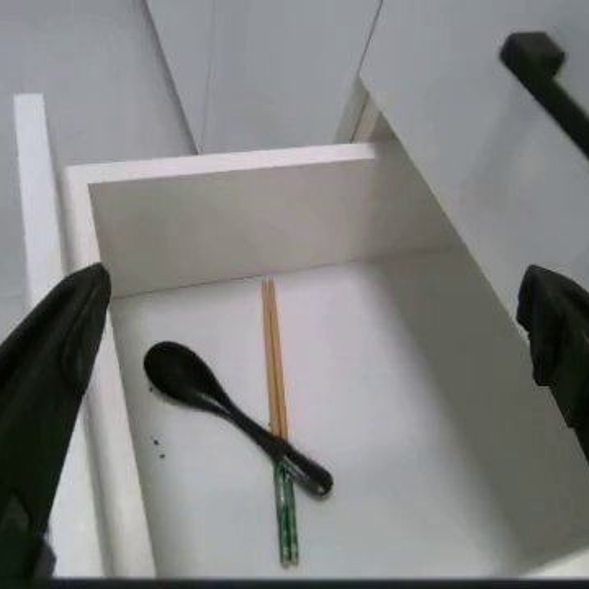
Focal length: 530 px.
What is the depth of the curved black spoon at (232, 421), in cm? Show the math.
Real size ≈ 16.9 cm
Edges: (150, 348), (318, 497)
Size in the image = sqrt((318 - 150)^2 + (497 - 348)^2) = 225 px
Distance = focal length * real size / size in the image = 530 * 16.9 / 225 = 39.8 cm
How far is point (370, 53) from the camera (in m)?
0.388
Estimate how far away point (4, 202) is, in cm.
93.5
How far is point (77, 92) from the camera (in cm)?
110.4
